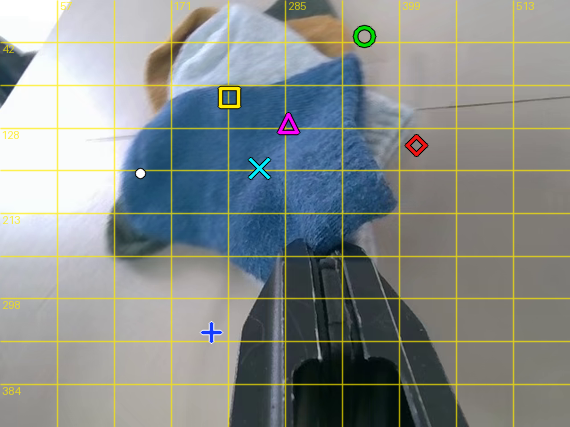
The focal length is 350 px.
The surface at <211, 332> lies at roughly 17.1 cm from the camera.
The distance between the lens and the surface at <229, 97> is 16.1 cm.
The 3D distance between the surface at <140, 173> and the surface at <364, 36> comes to 13.9 cm.
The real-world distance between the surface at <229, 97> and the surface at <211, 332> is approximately 11.3 cm.
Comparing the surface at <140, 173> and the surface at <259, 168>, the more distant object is the surface at <140, 173>.
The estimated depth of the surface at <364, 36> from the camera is 19.1 cm.
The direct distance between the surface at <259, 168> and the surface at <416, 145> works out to 6.8 cm.
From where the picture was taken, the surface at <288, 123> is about 13.9 cm away.
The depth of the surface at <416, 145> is 14.8 cm.
